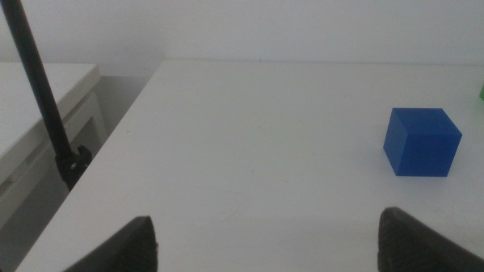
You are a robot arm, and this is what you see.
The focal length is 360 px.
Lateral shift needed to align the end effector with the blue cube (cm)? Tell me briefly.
Taken left-right from the claw, the blue cube is located 14.5 centimeters right.
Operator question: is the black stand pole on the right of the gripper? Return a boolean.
false
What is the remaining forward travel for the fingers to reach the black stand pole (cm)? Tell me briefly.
To be level with the black stand pole, the gripper must still advance 32.5 centimeters.
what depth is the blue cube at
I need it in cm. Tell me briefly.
In this image, the depth of the blue cube is roughly 33.3 centimeters.
